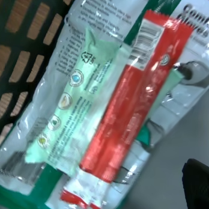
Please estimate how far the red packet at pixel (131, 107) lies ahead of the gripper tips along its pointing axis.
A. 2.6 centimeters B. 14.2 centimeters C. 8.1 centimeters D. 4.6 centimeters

D

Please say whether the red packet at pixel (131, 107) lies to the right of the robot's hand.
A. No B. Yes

B

